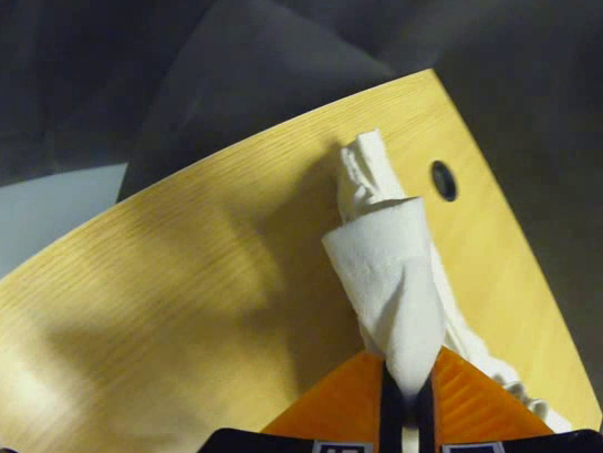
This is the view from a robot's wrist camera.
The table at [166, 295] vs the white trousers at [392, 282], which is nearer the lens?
The white trousers, by the look of it.

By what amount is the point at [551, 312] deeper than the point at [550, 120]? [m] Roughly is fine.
The point at [551, 312] is farther by 0.14 m.

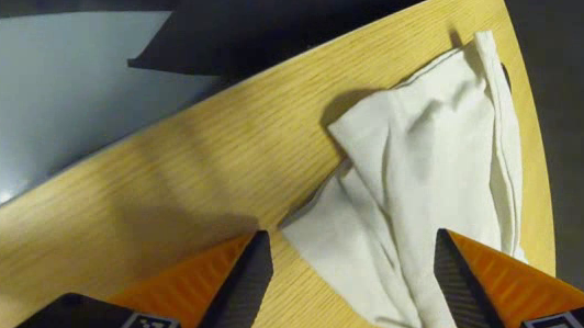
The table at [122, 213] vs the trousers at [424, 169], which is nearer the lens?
The table, by the look of it.

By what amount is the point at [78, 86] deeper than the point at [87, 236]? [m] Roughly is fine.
The point at [78, 86] is farther by 0.50 m.

